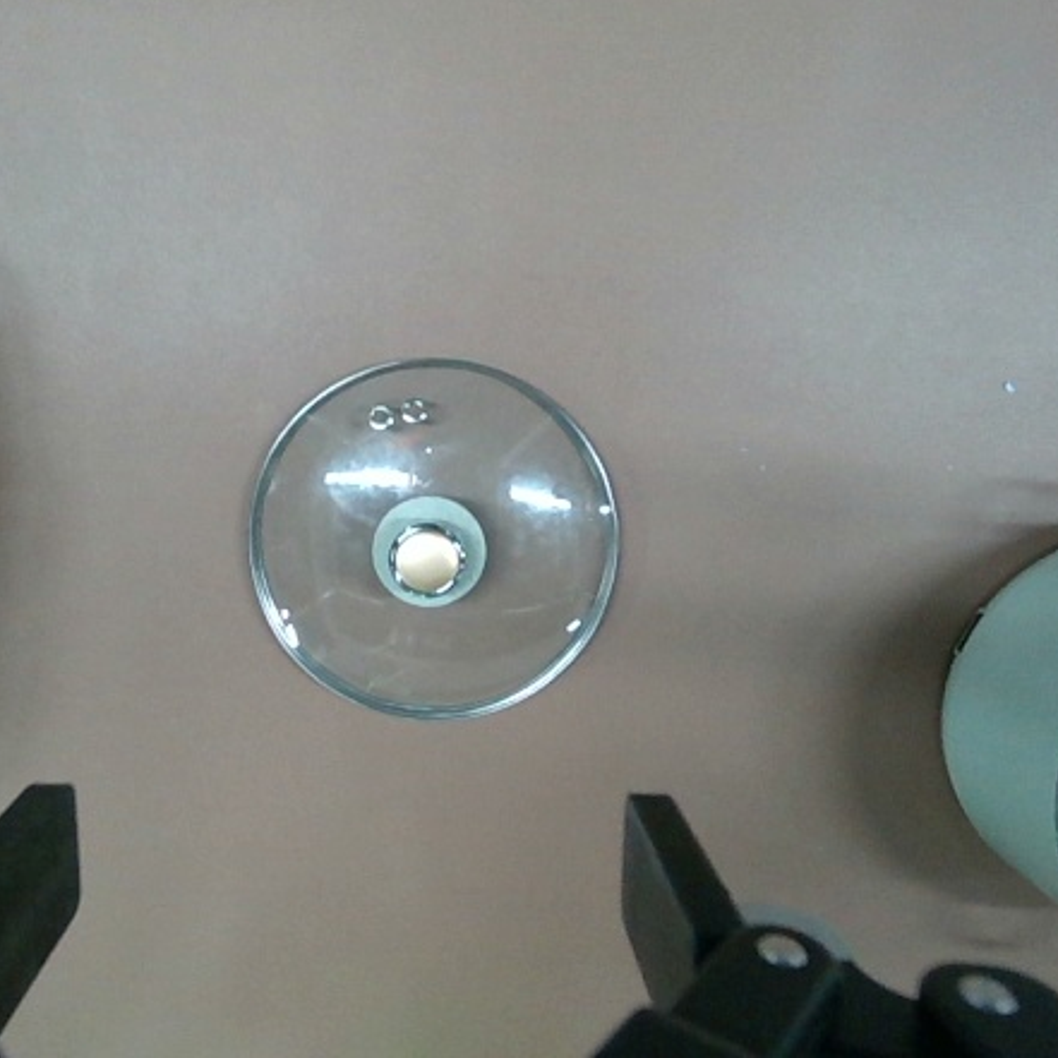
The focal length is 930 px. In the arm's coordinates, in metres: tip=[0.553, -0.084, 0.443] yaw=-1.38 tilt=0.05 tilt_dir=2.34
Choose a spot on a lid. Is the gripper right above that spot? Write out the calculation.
Lid: pixel (433, 536)
Spot straight below the gripper: (421, 518)
Offset right in the image ≈ 0.007 m
Offset up in the image ≈ -0.008 m
Image right, in the arm's axes = (cos(yaw), sin(yaw)) = (cos(-1.38), sin(-1.38)) = (0.190, -0.982)
Image up, in the arm's axes = (-sin(yaw), cos(yaw)) = (0.982, 0.190)
Move = offset right * image right + offset up * image up = 0.007 * (0.190, -0.982) + (-0.008) * (0.982, 0.190) = (-0.007, -0.008) m
New position = tip + move = (0.553, -0.084) + (-0.007, -0.008) = (0.546, -0.092) m
Length of the move = sqrt((-0.007)^2 + (-0.008)^2) = 0.011 m
Lined up (within 0.02 m)? 0.011 < 0.02, so yes
